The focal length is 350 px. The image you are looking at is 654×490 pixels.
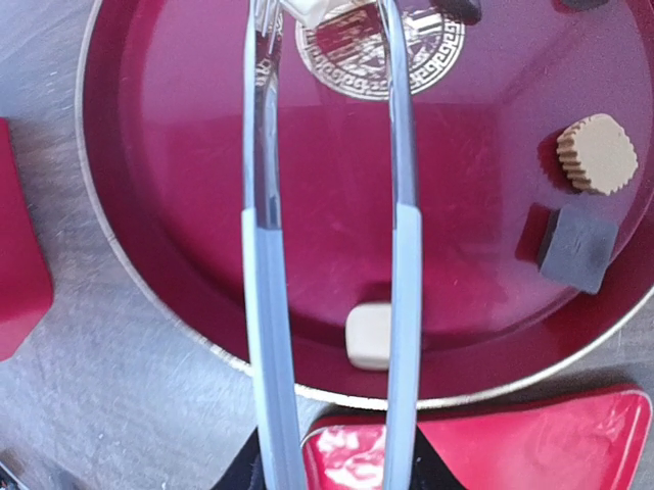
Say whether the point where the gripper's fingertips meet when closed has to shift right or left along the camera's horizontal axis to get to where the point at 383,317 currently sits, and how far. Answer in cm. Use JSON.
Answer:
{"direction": "right", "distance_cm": 1.8}

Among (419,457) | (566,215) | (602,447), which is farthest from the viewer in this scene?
(602,447)

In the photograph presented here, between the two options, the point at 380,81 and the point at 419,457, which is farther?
the point at 380,81

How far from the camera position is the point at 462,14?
0.374ft

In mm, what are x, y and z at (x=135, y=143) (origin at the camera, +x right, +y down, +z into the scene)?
(-102, -52, 155)

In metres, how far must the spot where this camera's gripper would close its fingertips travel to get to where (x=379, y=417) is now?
0.066

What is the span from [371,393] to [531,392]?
0.079 m

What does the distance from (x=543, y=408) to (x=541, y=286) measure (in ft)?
0.188

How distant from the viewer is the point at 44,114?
0.588ft

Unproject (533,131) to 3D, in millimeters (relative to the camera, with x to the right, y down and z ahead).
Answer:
(80, -44, 116)

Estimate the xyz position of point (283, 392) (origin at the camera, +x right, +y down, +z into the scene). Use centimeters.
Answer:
(-0.9, 2.9, 6.2)

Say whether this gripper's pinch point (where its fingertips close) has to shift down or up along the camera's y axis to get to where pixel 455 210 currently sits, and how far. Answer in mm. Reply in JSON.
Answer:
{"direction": "up", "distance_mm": 67}

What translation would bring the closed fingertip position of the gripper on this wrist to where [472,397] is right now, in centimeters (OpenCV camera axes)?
(5.0, 0.2, 1.9)

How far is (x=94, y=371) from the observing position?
0.640 ft

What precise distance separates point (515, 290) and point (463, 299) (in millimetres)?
22

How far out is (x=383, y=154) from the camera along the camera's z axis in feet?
0.431

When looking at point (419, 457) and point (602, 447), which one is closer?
point (419, 457)

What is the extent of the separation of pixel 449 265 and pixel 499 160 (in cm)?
4.6

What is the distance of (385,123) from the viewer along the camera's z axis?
12.9cm

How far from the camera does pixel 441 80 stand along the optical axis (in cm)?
12.2

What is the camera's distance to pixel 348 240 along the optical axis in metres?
0.139

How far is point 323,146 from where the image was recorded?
0.447 ft

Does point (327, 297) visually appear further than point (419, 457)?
Yes

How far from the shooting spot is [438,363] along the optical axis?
13.0 centimetres

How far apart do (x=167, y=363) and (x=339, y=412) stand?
10.1 cm

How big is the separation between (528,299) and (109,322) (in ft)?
0.749

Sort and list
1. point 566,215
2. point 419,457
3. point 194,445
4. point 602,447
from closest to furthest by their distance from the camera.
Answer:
point 419,457, point 566,215, point 602,447, point 194,445
